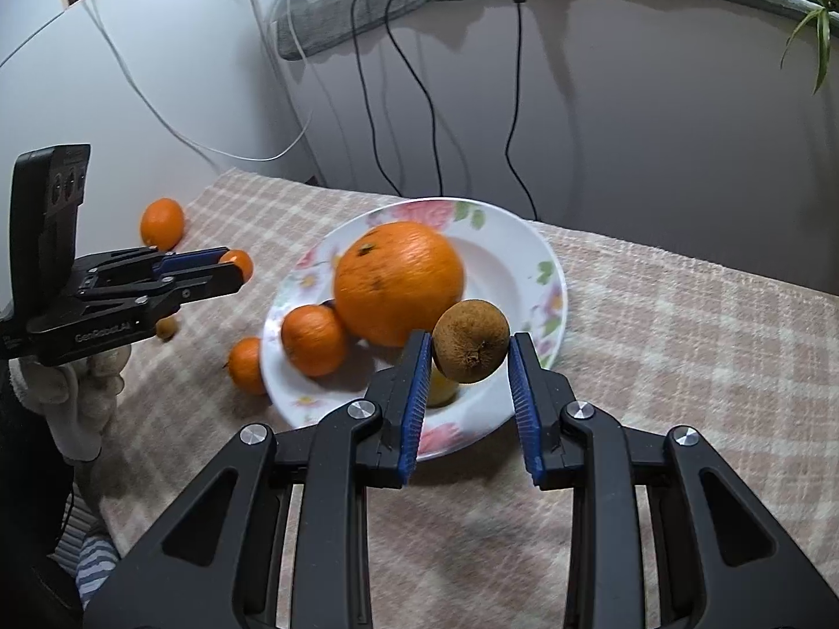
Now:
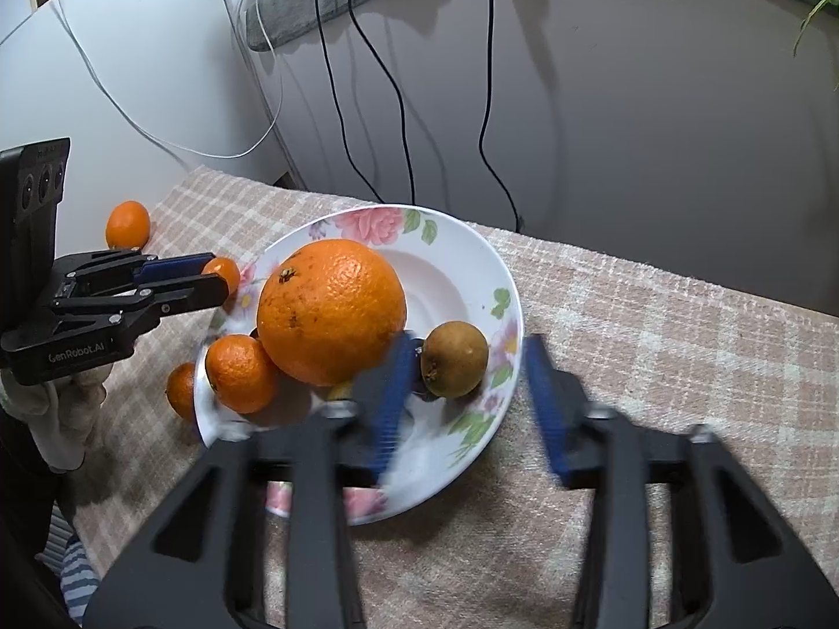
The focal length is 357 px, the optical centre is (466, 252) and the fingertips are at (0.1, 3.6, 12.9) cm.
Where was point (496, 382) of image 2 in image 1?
[547, 331]
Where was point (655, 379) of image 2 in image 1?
[670, 338]
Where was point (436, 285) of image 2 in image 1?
[484, 263]
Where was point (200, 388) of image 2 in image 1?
[268, 356]
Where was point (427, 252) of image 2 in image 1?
[476, 236]
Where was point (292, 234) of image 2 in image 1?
[347, 224]
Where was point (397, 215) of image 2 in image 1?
[448, 206]
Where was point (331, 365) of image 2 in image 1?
[409, 323]
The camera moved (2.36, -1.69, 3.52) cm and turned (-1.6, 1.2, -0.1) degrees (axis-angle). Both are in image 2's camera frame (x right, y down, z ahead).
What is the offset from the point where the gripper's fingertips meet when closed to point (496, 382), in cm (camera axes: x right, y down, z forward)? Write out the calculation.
Match in image 1: (547, 331)
Lens distortion: small
With the camera's turn undone = (547, 331) rotated by (1.6, -1.2, 0.1) degrees = (539, 320)
Parallax in y = 320 - 382 = -62 px
Pixels from centre = 320 - 252 = 68 px
Depth = (focal length * move down - pixels from centre * move ahead) / parallax = (357 * (-1.69) - 68 * 3.52) / (-62) = (-603.33 - 239.36) / (-62) = -842.69 / (-62) = 13.6 cm
Right of the camera ≈ 1.2 cm
Down from the camera ≈ 5.2 cm
Offset = (right, down, depth) - fingertips = (1.2, 5.2, 13.6) - (0.1, 3.6, 12.9) = (1.1, 1.6, 0.7) cm
Between the fingers? maybe
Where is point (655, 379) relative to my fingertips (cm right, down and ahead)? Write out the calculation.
Match in image 1: (670, 338)
Lens distortion: too large to triangulate
Estimated depth ≈ 14.7 cm
Right of the camera ≈ 9.1 cm
Down from the camera ≈ 6.2 cm
Offset = (right, down, depth) - fingertips = (9.1, 6.2, 14.7) - (0.1, 3.6, 12.9) = (9.0, 2.6, 1.8) cm
Between the fingers? no
